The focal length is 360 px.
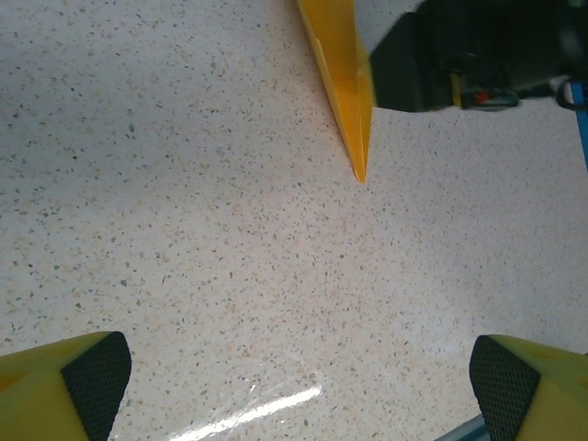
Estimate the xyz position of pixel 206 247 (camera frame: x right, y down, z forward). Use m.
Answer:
(-0.064, 0.020, 0.261)

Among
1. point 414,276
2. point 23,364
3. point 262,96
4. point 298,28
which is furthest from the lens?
point 414,276

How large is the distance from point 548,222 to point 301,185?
1.377 ft

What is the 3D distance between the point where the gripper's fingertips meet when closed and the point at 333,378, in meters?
0.230

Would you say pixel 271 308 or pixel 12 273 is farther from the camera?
pixel 271 308

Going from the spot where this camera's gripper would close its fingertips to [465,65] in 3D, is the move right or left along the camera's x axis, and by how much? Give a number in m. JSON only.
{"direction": "right", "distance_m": 0.095}

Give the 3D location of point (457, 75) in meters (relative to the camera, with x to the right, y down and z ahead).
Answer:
(0.096, -0.084, 0.208)

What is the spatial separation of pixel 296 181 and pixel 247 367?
0.503 ft

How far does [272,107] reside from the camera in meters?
0.305

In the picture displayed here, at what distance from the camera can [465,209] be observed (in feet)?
1.377

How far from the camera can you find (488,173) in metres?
0.454

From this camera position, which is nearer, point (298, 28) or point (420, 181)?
point (298, 28)

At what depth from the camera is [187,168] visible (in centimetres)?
26.2

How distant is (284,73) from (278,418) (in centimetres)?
28.4

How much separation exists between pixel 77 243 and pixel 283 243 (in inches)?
5.72

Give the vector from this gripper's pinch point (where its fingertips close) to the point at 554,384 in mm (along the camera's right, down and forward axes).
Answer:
(46, -5, -29)

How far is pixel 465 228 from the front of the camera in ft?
1.361

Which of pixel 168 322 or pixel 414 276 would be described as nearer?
pixel 168 322

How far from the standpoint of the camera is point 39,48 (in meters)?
0.225

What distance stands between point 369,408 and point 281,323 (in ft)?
0.386

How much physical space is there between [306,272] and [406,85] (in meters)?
0.161

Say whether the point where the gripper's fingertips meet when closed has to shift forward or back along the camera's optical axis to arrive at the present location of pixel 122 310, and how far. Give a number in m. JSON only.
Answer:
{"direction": "forward", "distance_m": 0.135}

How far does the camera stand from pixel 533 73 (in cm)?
18.8

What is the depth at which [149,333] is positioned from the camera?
0.233 m

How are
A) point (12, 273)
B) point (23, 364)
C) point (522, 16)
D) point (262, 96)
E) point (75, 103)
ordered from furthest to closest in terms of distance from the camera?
point (262, 96) > point (75, 103) > point (12, 273) > point (522, 16) > point (23, 364)

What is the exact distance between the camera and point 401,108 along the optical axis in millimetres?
231

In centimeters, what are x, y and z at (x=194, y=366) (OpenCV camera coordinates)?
(-6.9, 10.0, 24.5)
